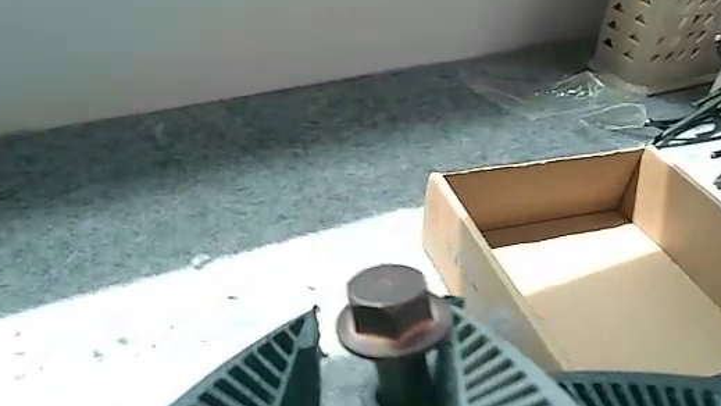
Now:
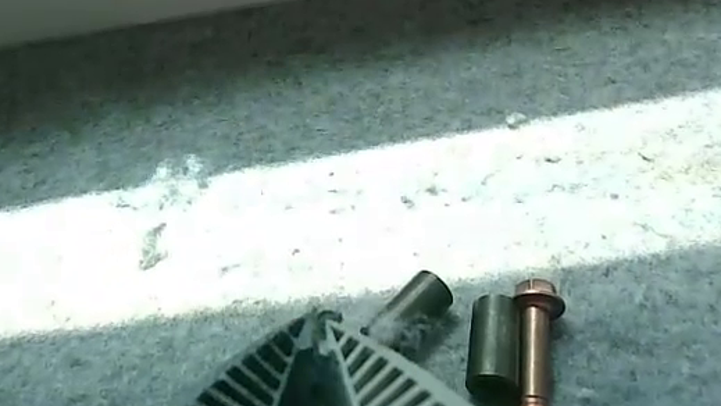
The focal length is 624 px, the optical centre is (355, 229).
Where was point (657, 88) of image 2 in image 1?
[319, 221]
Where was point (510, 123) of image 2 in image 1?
[196, 263]
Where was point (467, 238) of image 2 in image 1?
[156, 385]
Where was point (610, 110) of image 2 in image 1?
[282, 245]
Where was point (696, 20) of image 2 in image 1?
[348, 158]
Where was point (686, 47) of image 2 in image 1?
[341, 183]
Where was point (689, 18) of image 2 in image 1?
[343, 157]
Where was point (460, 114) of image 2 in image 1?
[150, 258]
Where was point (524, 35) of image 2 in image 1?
[209, 175]
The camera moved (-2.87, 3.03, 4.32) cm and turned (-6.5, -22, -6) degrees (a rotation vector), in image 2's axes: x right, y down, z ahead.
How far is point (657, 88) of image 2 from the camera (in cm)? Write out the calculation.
In image 1: (319, 221)
Lens distortion: small
Without the rotation = (319, 221) rotated by (6.5, 22, 6) degrees = (572, 156)
Parallax in x = 572 - 657 = -85 px
Pixels from centre = 572 - 355 = 217 px
Depth = (focal length * move right - pixels from centre * move ahead) / parallax = (624 * (-2.87) - 217 * 4.32) / (-85) = (-1790.88 - 937.44) / (-85) = -2728.32 / (-85) = 32.1 cm
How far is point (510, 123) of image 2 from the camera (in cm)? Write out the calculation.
In image 1: (196, 263)
Lens distortion: small
Without the rotation = (196, 263) rotated by (6.5, 22, 6) degrees = (440, 187)
Parallax in x = 440 - 510 = -70 px
Pixels from centre = 440 - 355 = 85 px
Depth = (focal length * move right - pixels from centre * move ahead) / parallax = (624 * (-2.87) - 85 * 4.32) / (-70) = (-1790.88 - 367.2) / (-70) = -2158.08 / (-70) = 30.8 cm
